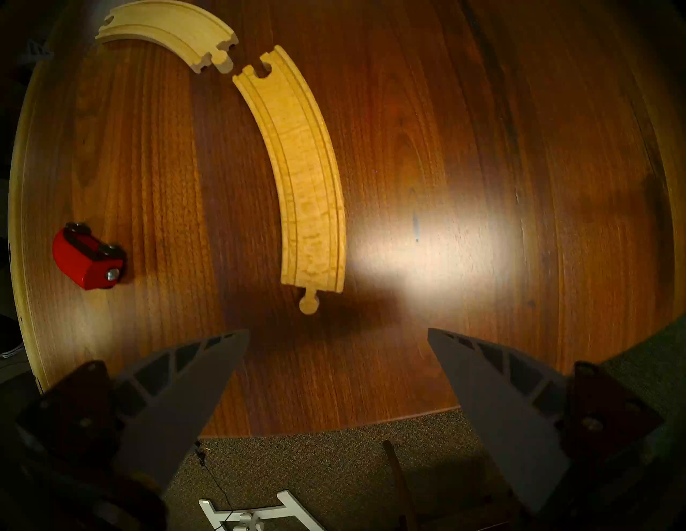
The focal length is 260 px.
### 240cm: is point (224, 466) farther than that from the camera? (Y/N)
N.

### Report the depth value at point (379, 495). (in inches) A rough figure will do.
40in.

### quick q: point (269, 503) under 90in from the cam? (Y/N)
Y.

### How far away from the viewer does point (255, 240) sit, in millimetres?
175mm.

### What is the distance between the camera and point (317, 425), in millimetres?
183mm.

